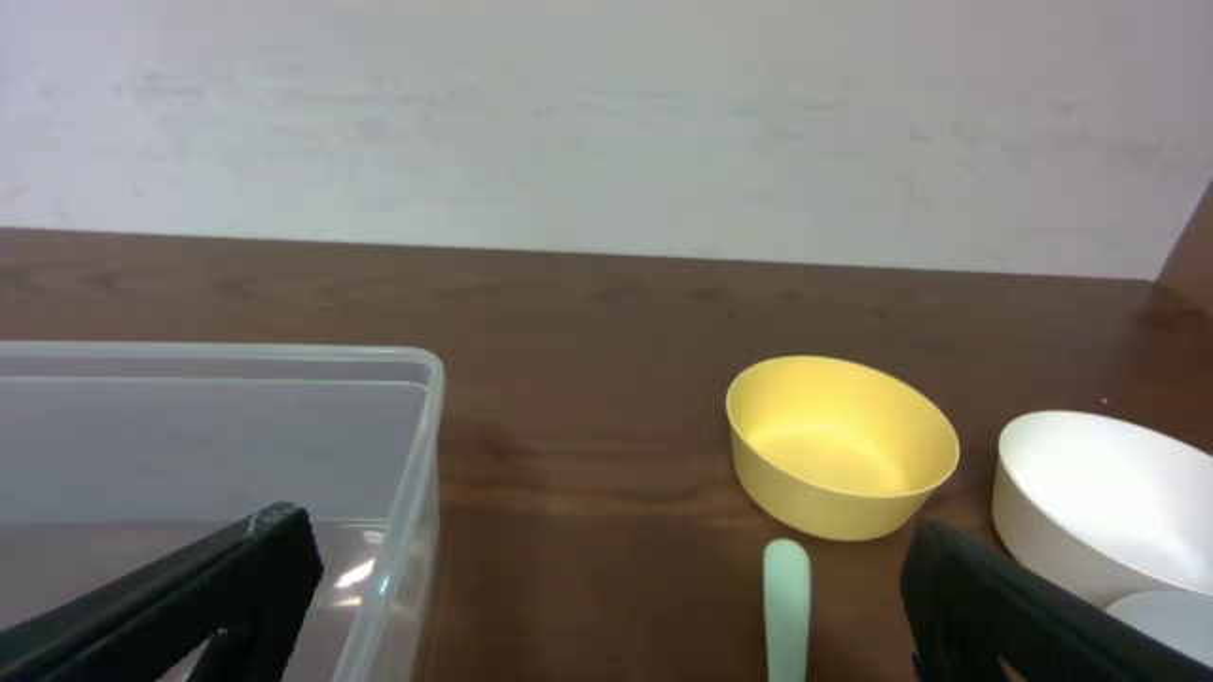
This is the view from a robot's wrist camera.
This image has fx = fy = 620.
To get the white bowl at <1111, 502> over to the yellow bowl at <842, 446>, would it have to go right or left in the image?
Answer: left
Is the yellow bowl at <842, 446> thinner than 23 cm across?
Answer: yes
